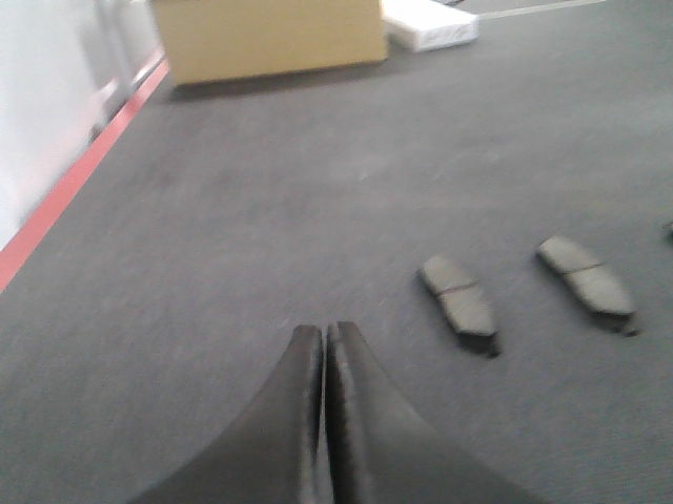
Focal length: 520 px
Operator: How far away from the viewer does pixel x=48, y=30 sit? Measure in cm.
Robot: 81.6
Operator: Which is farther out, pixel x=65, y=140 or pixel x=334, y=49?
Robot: pixel x=334, y=49
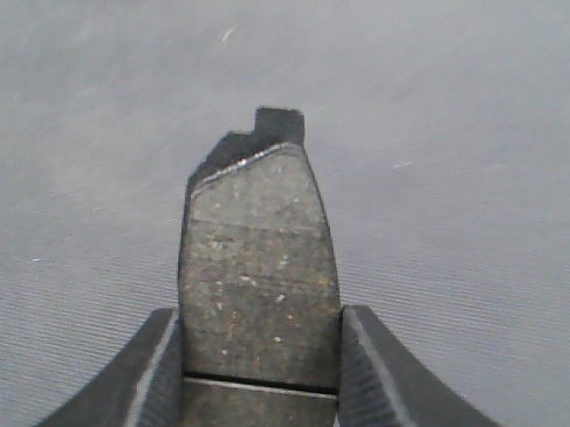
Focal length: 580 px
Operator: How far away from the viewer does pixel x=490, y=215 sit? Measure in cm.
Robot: 35.3
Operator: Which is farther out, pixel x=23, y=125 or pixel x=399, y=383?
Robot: pixel x=23, y=125
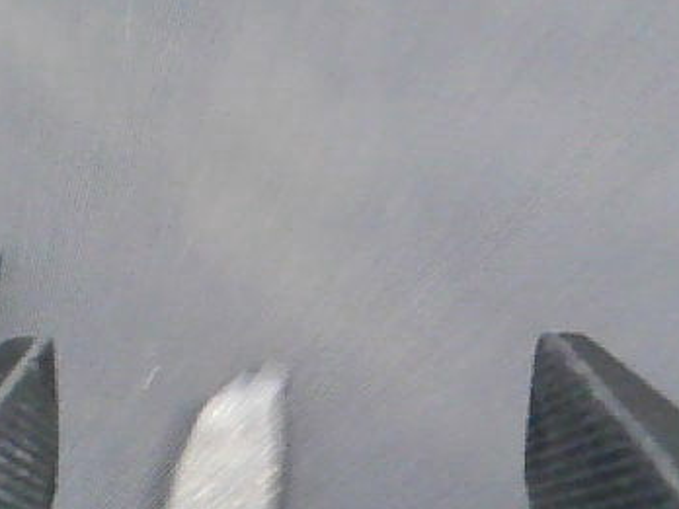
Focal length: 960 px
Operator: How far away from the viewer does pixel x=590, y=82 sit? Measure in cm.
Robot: 38.2
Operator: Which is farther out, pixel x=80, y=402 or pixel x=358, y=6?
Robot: pixel x=358, y=6
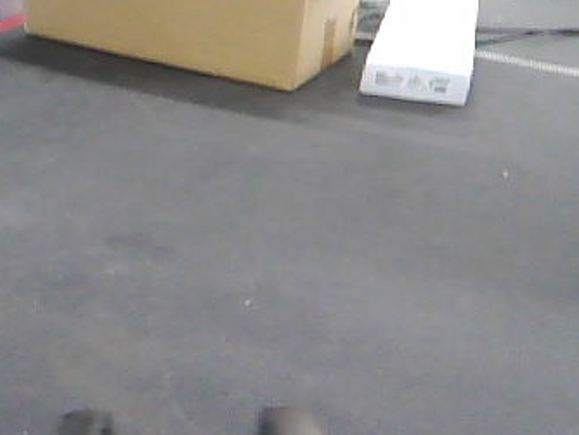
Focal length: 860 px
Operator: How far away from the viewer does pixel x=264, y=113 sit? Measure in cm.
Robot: 110.2
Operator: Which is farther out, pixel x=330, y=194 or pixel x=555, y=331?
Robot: pixel x=330, y=194
